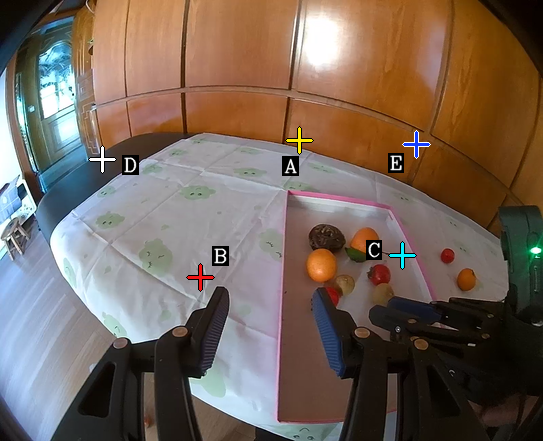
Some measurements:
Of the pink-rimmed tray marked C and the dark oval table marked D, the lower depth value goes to the pink-rimmed tray.
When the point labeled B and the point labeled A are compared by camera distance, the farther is the point labeled A.
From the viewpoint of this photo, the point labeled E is 42.0 centimetres away.
